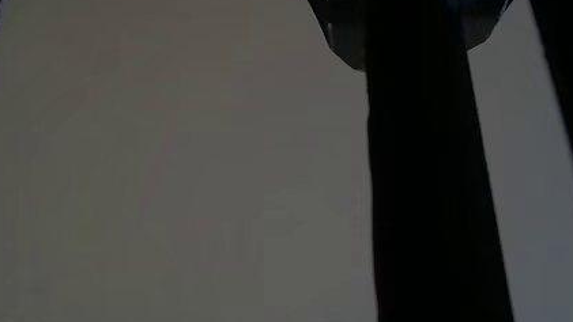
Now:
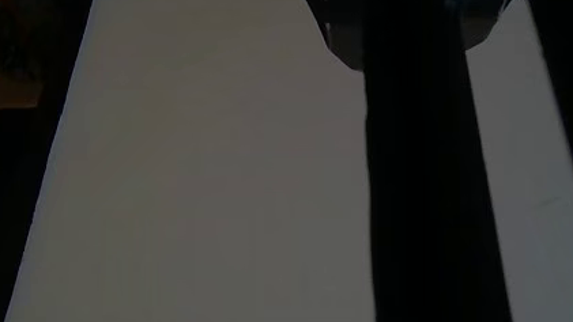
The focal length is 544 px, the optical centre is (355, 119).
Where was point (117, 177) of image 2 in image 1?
[48, 143]
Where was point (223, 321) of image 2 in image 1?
[161, 300]
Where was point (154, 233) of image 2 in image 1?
[88, 205]
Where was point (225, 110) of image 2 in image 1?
[167, 77]
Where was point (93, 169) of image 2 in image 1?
[20, 133]
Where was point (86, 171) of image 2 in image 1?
[12, 136]
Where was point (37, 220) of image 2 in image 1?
out of view
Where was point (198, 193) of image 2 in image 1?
[136, 165]
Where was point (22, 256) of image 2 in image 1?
out of view
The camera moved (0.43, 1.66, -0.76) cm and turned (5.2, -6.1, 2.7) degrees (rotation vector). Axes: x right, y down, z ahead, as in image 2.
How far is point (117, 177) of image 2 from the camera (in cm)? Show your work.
Match in image 1: (48, 143)
Lens distortion: small
Without the rotation = (48, 143) rotated by (-5.2, 6.1, -2.7) degrees = (120, 203)
Parallax in y = 203 - 177 = 26 px
Pixels from centre = 203 - 119 = 84 px
Depth = (focal length * move down - pixels from centre * move ahead) / parallax = (544 * 1.66 - 84 * (-0.76)) / 26 = (903.04 - (-63.84)) / 26 = 966.88 / 26 = 37.2 cm
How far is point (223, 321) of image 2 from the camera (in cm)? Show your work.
Match in image 1: (161, 300)
Lens distortion: small
Without the rotation = (161, 300) rotated by (-5.2, 6.1, -2.7) degrees = (228, 358)
Parallax in y = 358 - 321 = 37 px
Pixels from centre = 358 - 119 = 239 px
Depth = (focal length * move down - pixels from centre * move ahead) / parallax = (544 * 1.66 - 239 * (-0.76)) / 37 = (903.04 - (-181.64)) / 37 = 1084.68 / 37 = 29.3 cm
